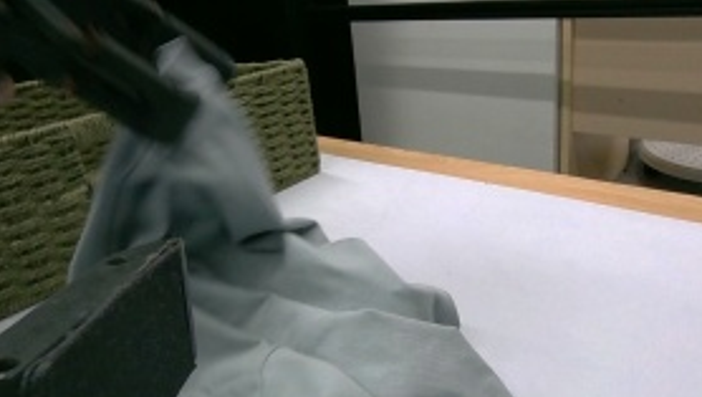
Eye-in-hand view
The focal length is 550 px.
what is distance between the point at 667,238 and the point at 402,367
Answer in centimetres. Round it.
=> Roughly 24 centimetres.
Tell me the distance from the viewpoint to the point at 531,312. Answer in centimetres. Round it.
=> Close to 32 centimetres.
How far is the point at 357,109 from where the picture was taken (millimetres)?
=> 1872 millimetres from the camera.
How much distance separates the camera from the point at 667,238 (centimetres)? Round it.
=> Its depth is about 37 centimetres.
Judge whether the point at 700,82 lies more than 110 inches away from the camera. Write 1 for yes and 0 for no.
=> 0
